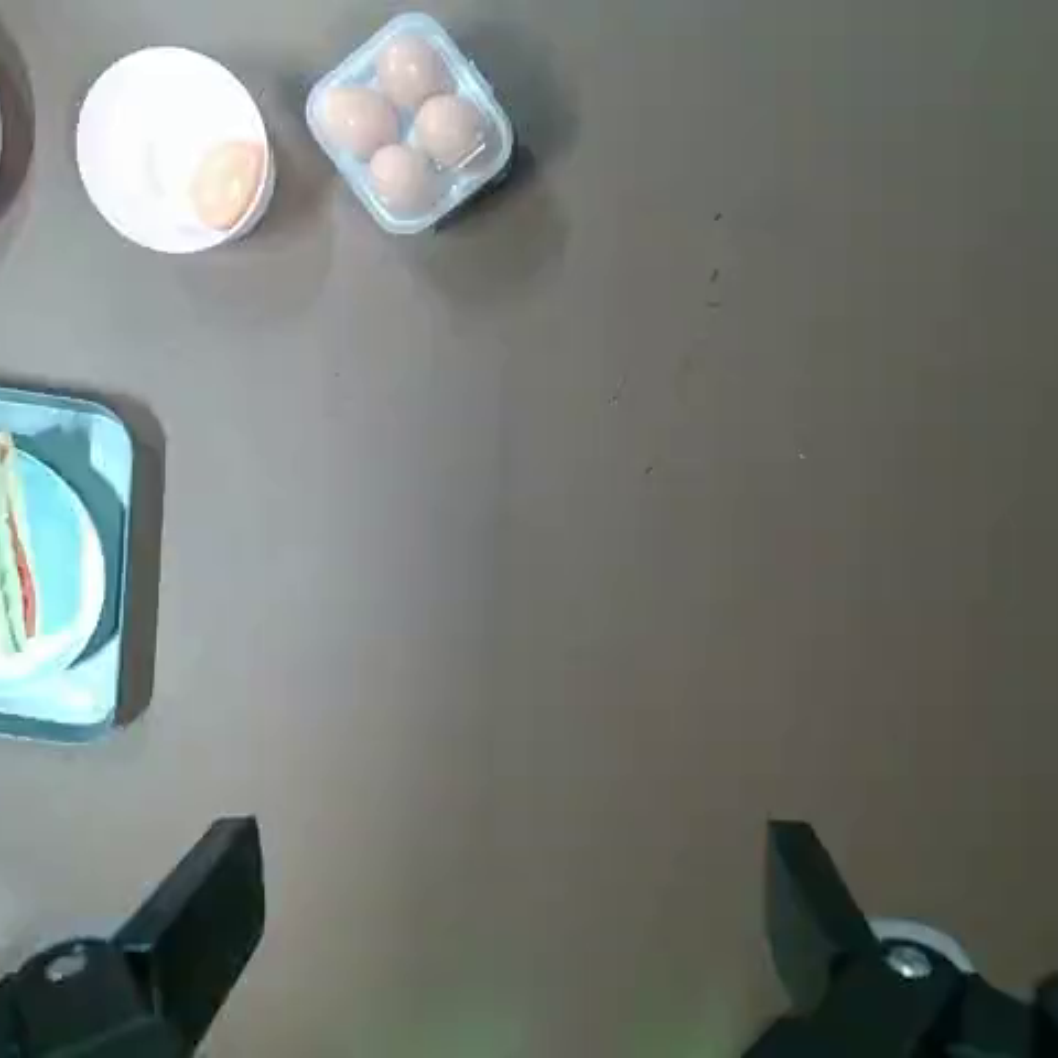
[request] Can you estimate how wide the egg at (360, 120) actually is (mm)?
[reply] ~42 mm
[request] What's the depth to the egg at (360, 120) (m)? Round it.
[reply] ~0.50 m
